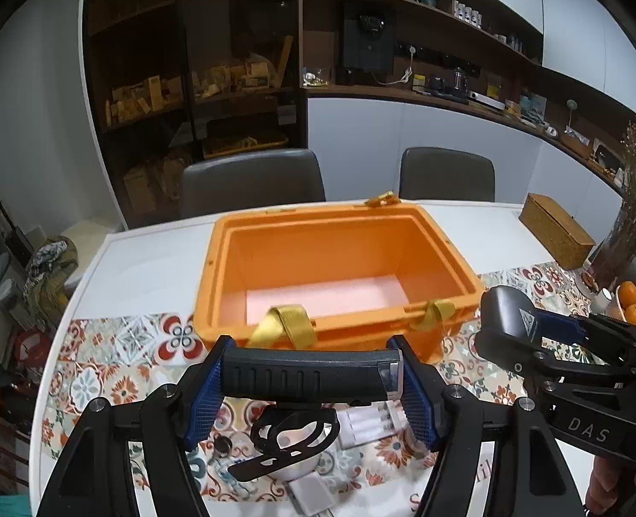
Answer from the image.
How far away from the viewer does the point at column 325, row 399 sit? 3.4 inches
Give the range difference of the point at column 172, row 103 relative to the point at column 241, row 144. -9.7 inches
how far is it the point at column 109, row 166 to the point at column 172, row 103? 14.7 inches
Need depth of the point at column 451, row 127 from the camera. 38.4 inches
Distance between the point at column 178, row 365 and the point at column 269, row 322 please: 8.7 inches
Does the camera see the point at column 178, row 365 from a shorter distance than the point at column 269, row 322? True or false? false
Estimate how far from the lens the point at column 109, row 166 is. 31.4 inches
